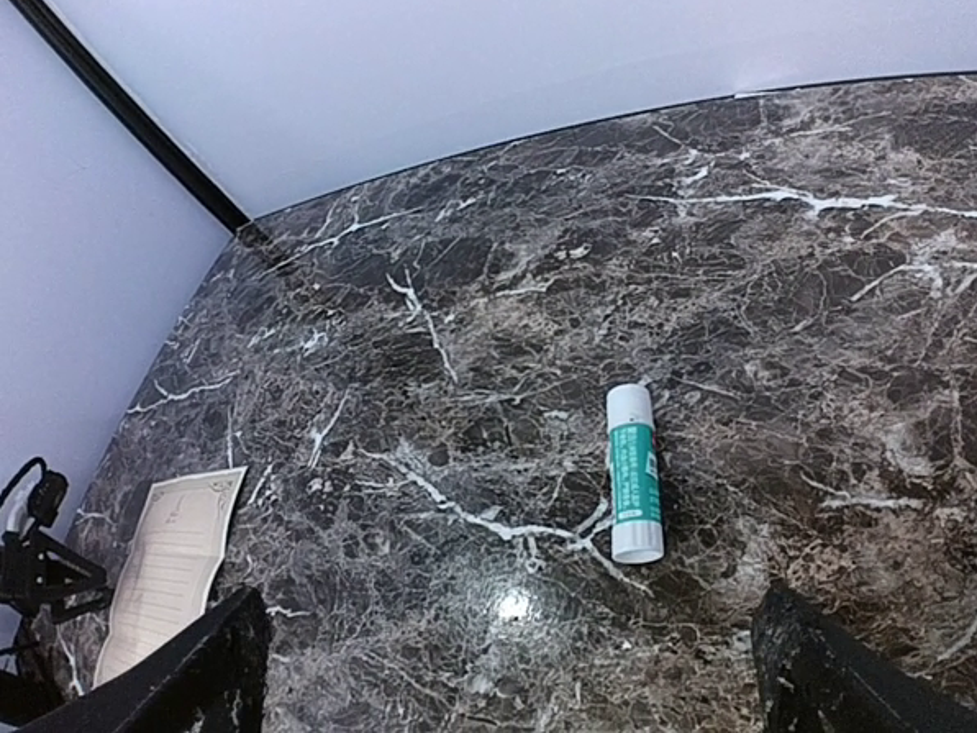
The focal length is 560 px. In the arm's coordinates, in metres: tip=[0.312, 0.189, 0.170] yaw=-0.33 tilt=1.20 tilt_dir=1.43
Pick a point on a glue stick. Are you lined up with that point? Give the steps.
Glue stick: pixel (628, 404)
Going straight down, the gripper lands at: (680, 683)
Error right in the image ~ -0.004 m
Error up in the image ~ 0.137 m
Image right, in the arm's axes = (cos(yaw), sin(yaw)) = (cos(-0.33), sin(-0.33)) = (0.946, -0.324)
Image up, in the arm's axes = (-sin(yaw), cos(yaw)) = (0.324, 0.946)
Move = error right * image right + error up * image up = -0.004 * (0.946, -0.324) + 0.137 * (0.324, 0.946) = (0.041, 0.131) m
New position = tip + move = (0.312, 0.189) + (0.041, 0.131) = (0.353, 0.320) m
Length of the move = sqrt(0.041**2 + 0.131**2) = 0.137 m
Lined up (within 0.02 m)? 0.137 >= 0.02, so no
